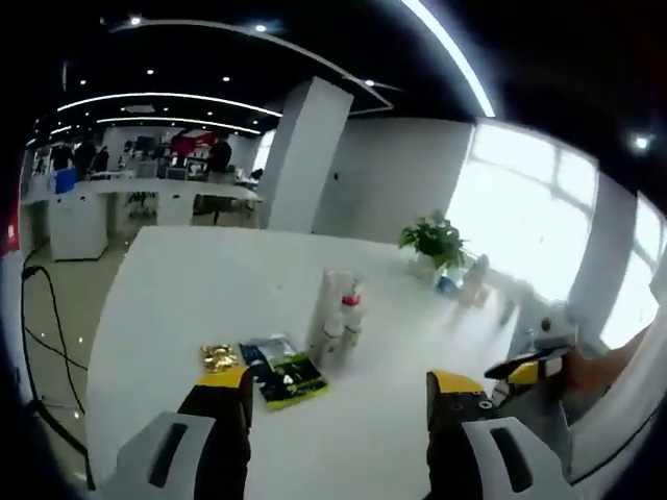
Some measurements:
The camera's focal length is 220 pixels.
Does the surface at (x=282, y=123) lie beyond 50 inches of the camera?
(A) No (B) Yes
-> B
From where the camera stands, is the surface at (x=330, y=435) or the surface at (x=316, y=363) closer?
(A) the surface at (x=316, y=363) (B) the surface at (x=330, y=435)
-> B
How much distance separates the camera from the surface at (x=326, y=194)?
(A) 142.4 inches (B) 86.9 inches
-> A
At what distance from the camera does the surface at (x=233, y=184) appear?
(A) 115.8 inches (B) 185.3 inches
-> A
What's the distance to the surface at (x=424, y=402) from the camera position?
(A) 26.4 inches (B) 50.7 inches (C) 97.7 inches (D) 13.7 inches
-> D
What's the z-distance of the surface at (x=459, y=267) from the camera?
(A) 42.1 inches (B) 60.0 inches
-> A
